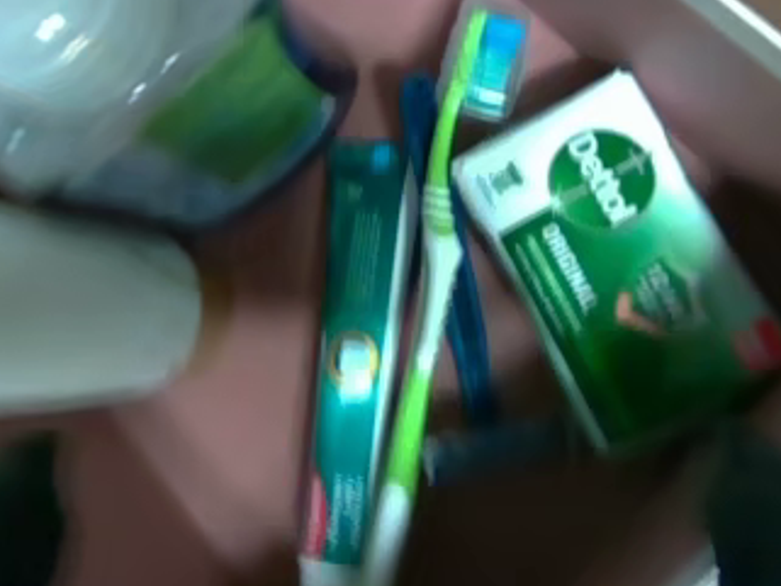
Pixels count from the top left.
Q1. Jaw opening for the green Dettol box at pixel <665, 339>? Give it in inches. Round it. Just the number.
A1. 2

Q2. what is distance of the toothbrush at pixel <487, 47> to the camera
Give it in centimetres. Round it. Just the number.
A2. 23

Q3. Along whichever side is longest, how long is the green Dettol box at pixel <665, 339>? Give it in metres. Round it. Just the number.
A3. 0.09

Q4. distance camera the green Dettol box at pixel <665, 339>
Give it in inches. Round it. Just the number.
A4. 8

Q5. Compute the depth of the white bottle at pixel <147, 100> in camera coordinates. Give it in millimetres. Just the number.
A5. 160

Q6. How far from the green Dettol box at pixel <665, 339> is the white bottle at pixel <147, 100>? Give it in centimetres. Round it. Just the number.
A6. 14

